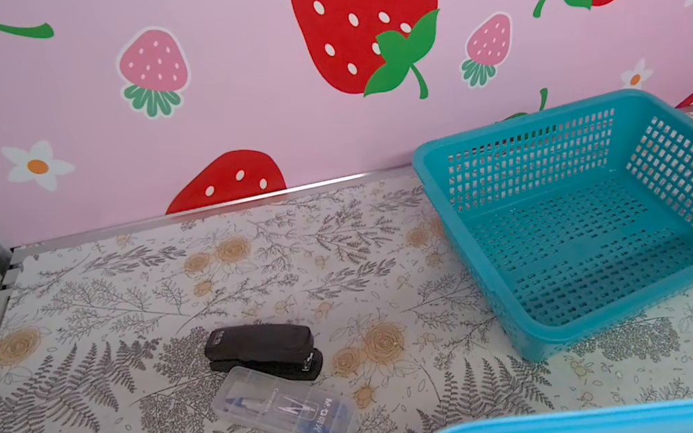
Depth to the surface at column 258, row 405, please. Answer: 42.7 centimeters
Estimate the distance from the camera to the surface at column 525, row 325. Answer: 34.5 centimeters
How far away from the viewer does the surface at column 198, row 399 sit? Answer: 46.0 centimeters
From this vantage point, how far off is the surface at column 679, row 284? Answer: 35.2 centimeters
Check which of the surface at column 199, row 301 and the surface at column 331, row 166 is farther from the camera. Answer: the surface at column 331, row 166
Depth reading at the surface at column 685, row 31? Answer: 63.7 centimeters
